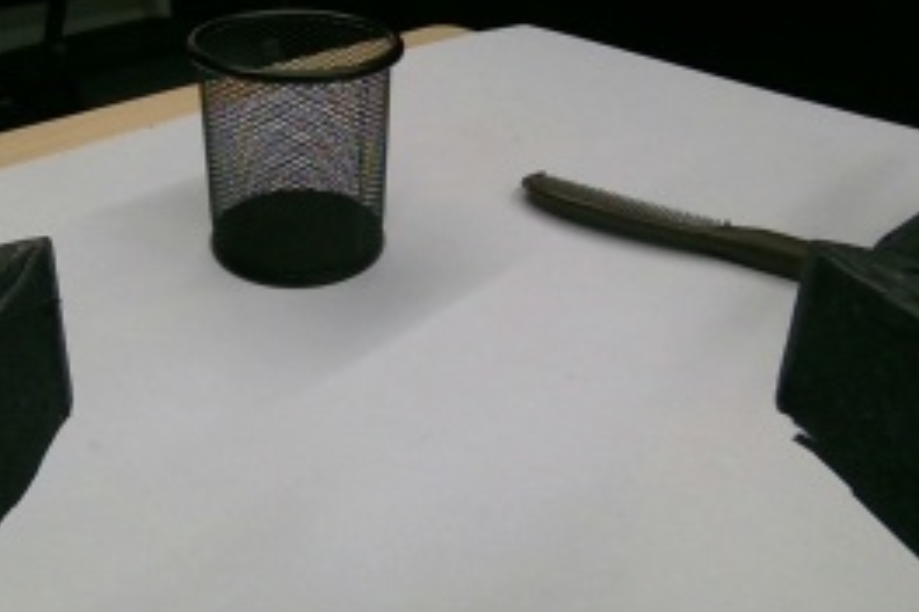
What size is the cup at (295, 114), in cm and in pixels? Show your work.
True size ≈ 12.7 cm
Edge pixels: (295, 12), (295, 286)
Size in pixels = 286 − 12 = 274 px
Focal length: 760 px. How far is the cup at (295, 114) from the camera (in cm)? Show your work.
Depth = focal length × true size ÷ size in pixels = 760 × 12.7 ÷ 274 = 35.2 cm
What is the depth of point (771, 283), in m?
0.353
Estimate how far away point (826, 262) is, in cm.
8.7
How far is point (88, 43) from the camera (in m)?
1.294
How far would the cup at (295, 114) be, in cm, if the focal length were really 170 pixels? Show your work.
Depth = focal length × true size ÷ size in pixels = 170 × 12.7 ÷ 274 = 7.9 cm
